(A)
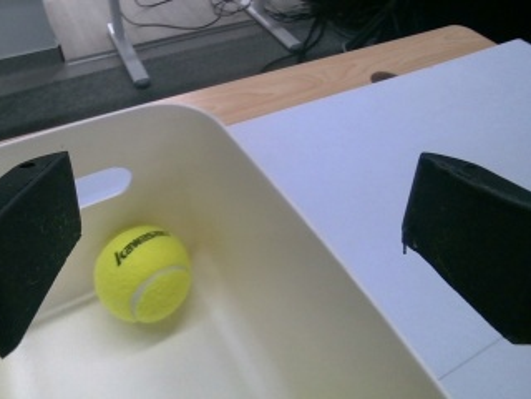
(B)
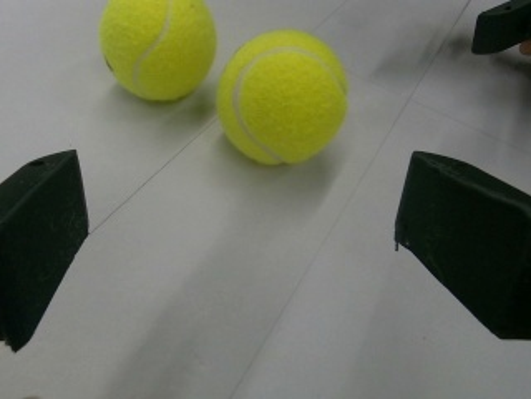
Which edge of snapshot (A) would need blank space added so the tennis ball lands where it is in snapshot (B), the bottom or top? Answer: Bottom
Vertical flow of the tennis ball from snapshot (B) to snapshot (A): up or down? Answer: Down
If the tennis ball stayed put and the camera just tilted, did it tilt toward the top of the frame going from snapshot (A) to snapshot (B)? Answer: No
